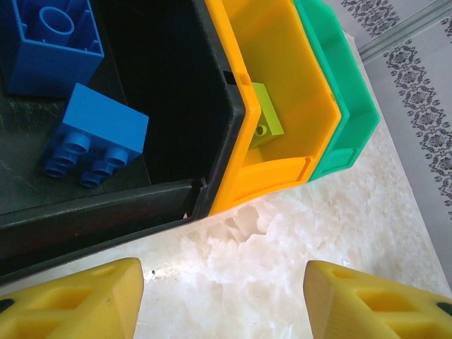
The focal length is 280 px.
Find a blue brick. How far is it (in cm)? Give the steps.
Pixel: (99, 135)
Edges: (57, 126), (131, 161)
Apparent size = sqrt((131 - 57)**2 + (161 - 126)**2) = 82 px
Physical size ~ 3.2 cm
Distance from the camera = focal length * physical size / apparent size = 280 * 3.2 / 82 = 10.9 cm
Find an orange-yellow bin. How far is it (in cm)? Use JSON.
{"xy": [263, 37], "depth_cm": 24.1}
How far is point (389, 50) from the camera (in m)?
0.747
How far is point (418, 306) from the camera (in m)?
0.062
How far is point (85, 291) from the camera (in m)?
0.070
